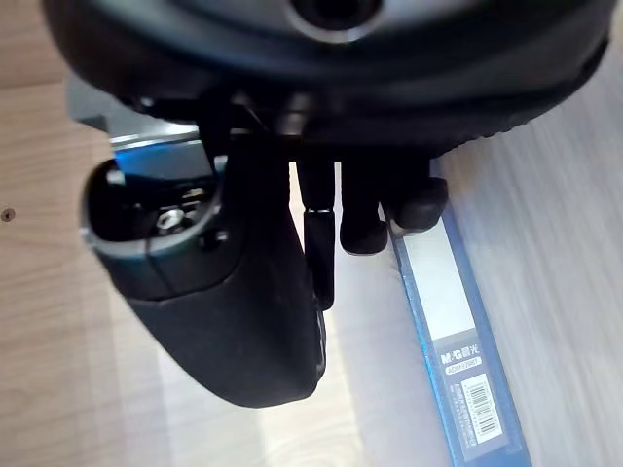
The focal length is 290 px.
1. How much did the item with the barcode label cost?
Can't tell from the photo.
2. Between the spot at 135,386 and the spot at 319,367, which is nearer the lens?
The spot at 319,367.
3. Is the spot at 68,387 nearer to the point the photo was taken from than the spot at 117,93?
No.
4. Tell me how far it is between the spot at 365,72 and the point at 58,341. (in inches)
Around 13.8 inches.
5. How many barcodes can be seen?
There is one barcode visible.
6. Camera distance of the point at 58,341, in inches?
Around 10.4 inches.
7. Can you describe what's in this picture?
A black robotic hand or gripper hangs over a light wood-look surface, with a blue labelled item lying beneath it on the right.
